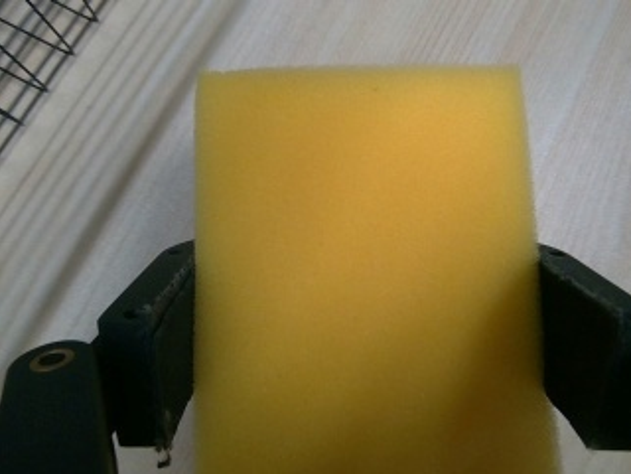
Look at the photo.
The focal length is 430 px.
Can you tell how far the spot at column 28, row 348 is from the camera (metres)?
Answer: 0.123
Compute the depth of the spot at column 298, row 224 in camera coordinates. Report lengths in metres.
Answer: 0.079
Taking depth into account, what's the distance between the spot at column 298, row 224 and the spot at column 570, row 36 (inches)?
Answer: 5.2
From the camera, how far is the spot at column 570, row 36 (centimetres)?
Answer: 14.6
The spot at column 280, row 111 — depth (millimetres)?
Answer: 80
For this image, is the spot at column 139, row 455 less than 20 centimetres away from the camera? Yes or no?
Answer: yes
